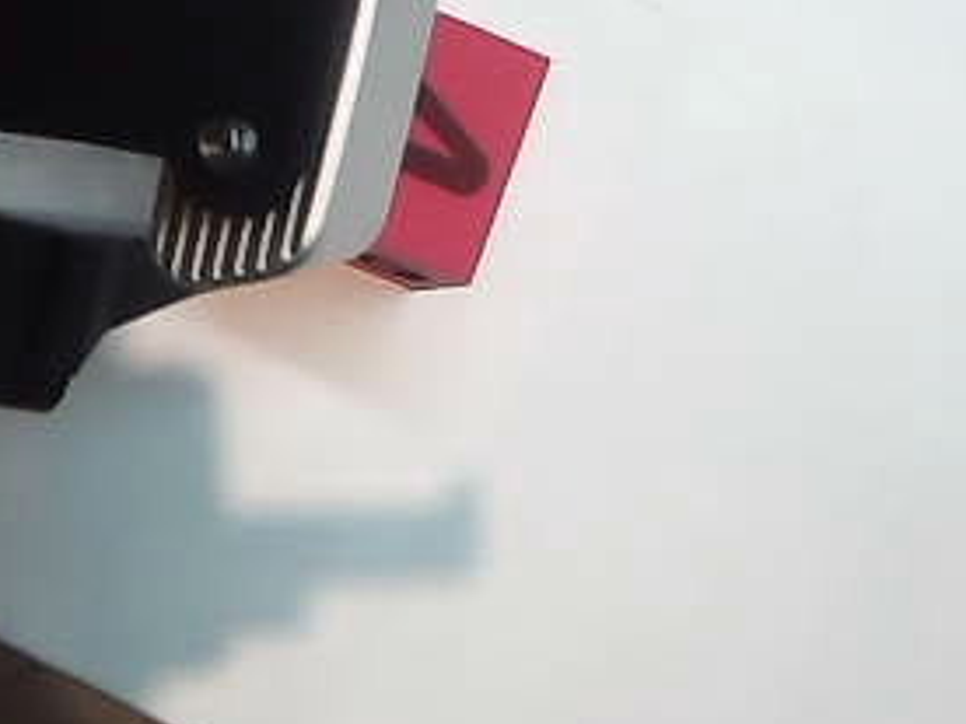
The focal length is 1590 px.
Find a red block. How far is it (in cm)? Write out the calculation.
Location: (481, 78)
Edge pixels: (409, 288), (494, 36)
Size in pixels = √((494 − 409)² + (288 − 36)²) = 266 px
Actual size ≈ 5.4 cm
Depth = focal length × actual size ÷ size in pixels = 1590 × 5.4 ÷ 266 = 32.3 cm
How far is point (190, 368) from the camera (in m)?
0.36
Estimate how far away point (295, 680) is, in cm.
36.0
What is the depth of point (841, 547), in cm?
38.5
